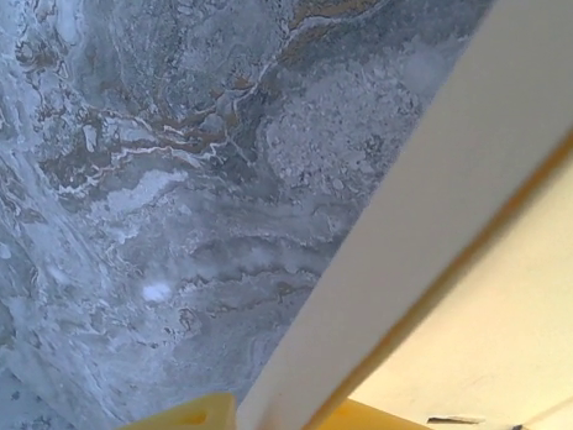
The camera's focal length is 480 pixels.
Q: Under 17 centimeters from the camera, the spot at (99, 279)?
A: No
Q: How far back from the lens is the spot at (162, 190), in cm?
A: Approximately 21.7 centimeters
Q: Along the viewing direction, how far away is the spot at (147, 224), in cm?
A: Approximately 23.9 centimeters
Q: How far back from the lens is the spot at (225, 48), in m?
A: Approximately 0.156 meters
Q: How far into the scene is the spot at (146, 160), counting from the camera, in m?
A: Approximately 0.210 meters
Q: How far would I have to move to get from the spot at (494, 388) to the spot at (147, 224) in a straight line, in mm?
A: Approximately 168 millimeters
